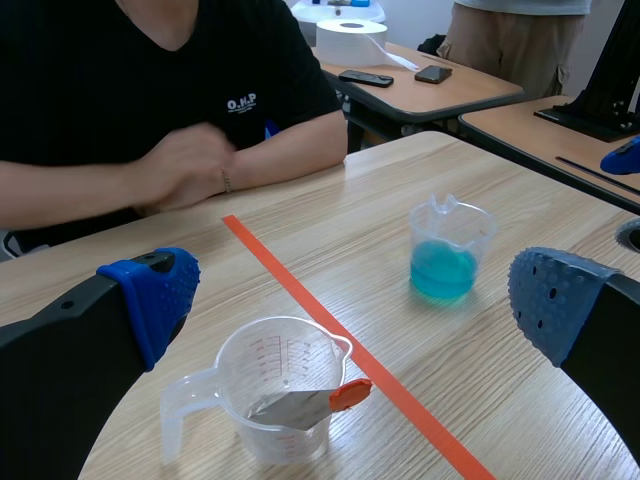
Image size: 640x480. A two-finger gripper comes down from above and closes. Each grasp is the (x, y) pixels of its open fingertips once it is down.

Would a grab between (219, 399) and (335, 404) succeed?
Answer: No

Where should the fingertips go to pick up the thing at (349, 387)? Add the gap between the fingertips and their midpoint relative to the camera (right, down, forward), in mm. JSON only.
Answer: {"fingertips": [[297, 434], [395, 406]], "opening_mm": 54, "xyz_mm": [13, 90, 205]}

